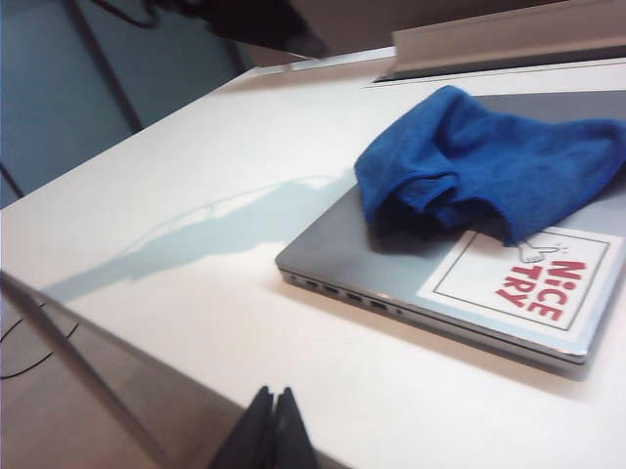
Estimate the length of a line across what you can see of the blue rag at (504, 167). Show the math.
True size: about 17.9 cm
Endpoints: (366, 147), (605, 183)
Size in the image = sqrt((605 - 366)^2 + (183 - 147)^2) = 242 px
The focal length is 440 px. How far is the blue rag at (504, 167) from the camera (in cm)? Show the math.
Distance = focal length * true size / size in the image = 440 * 17.9 / 242 = 32.5 cm
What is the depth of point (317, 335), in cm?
30.2
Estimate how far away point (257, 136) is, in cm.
70.3
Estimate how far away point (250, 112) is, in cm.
83.5
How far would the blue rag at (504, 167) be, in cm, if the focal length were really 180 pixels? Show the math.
Distance = focal length * true size / size in the image = 180 * 17.9 / 242 = 13.3 cm
